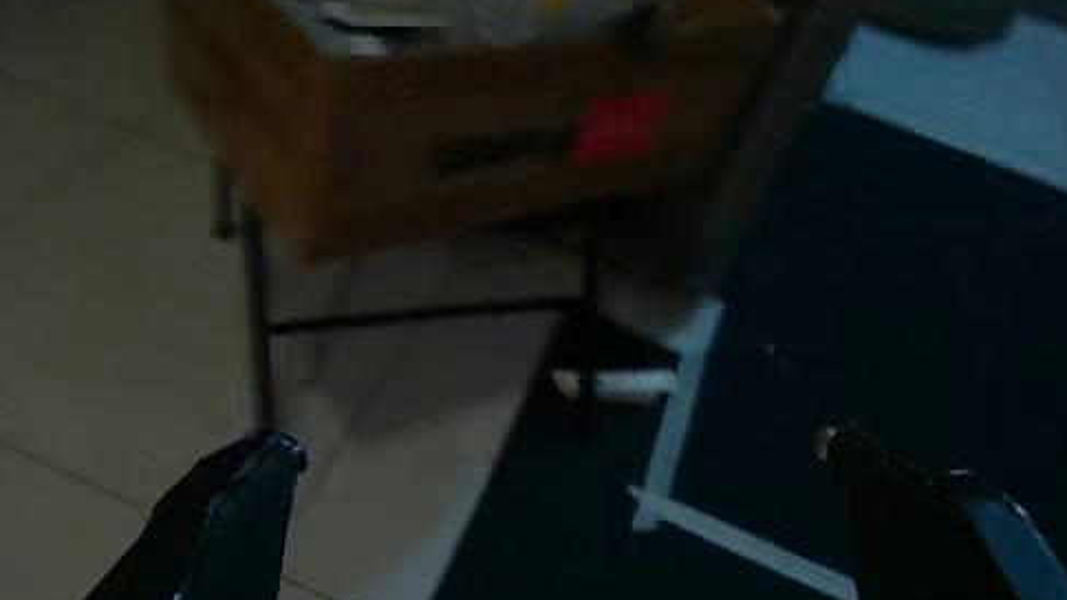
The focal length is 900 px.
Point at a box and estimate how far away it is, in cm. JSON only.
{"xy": [356, 155], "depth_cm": 64.4}
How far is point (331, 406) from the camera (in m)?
1.10
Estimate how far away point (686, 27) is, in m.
0.75
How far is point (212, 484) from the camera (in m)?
0.09
